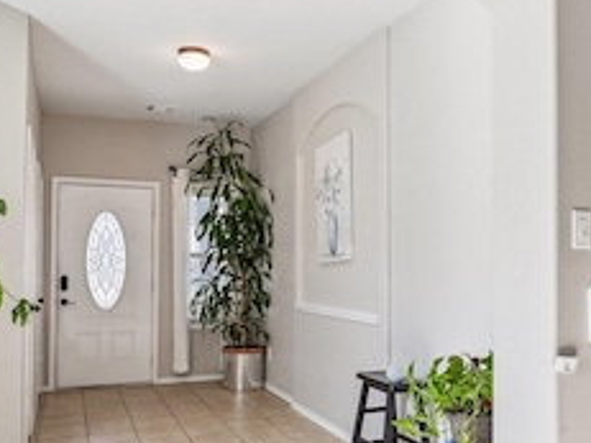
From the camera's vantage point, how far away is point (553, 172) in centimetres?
204

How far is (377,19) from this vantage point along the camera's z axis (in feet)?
13.4

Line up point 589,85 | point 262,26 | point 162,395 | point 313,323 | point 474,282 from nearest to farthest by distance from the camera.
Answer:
point 589,85, point 474,282, point 262,26, point 313,323, point 162,395

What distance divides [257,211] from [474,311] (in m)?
3.32

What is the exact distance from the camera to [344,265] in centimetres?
463

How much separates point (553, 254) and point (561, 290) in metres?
0.12

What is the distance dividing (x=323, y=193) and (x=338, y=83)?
81 cm

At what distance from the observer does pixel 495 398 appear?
7.43ft

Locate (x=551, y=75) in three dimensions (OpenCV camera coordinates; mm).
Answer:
(813, -452, 2080)

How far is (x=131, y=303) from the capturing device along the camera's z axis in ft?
22.0

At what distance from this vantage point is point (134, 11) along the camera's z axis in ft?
13.3

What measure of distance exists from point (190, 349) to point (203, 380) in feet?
1.14

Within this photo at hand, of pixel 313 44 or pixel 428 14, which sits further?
pixel 313 44

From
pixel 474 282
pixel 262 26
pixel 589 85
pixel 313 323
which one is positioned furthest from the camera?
pixel 313 323

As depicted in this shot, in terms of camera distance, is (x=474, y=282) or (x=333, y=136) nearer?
(x=474, y=282)

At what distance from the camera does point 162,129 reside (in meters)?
6.90

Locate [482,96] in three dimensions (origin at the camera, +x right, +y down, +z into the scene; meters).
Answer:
(0.92, -0.60, 3.21)

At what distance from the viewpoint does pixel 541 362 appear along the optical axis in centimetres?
204

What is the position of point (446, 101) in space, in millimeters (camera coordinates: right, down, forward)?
(805, -619, 3490)

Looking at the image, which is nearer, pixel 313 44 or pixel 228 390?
pixel 313 44

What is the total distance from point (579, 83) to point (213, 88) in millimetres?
3859

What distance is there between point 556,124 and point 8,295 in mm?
3289

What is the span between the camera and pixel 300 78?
524 centimetres
